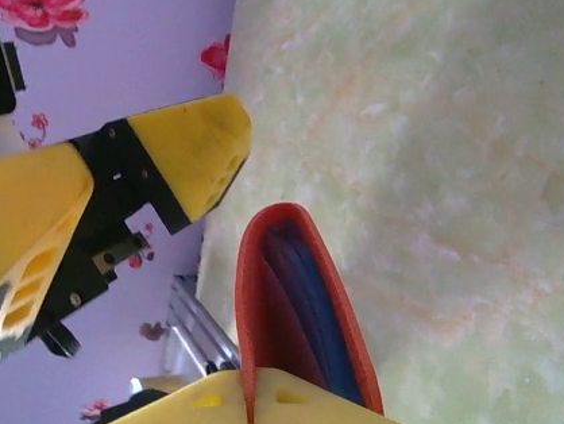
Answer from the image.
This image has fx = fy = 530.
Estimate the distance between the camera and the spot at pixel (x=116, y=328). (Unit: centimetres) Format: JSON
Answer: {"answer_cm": 76.0}
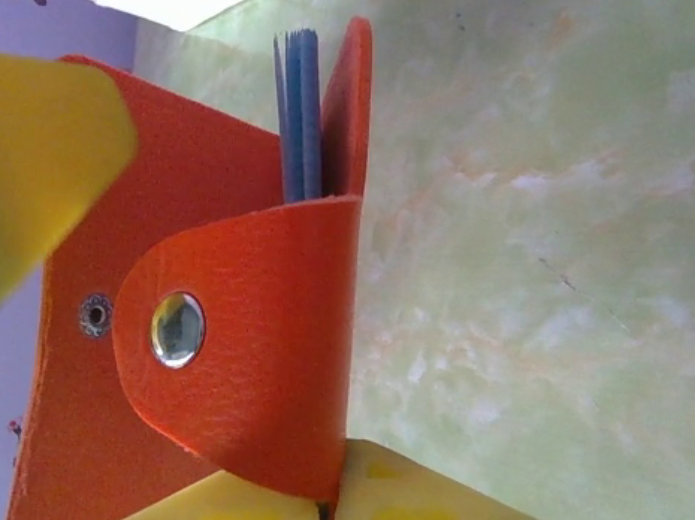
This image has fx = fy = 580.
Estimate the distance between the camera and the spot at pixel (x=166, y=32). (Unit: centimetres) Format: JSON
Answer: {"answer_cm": 57.6}
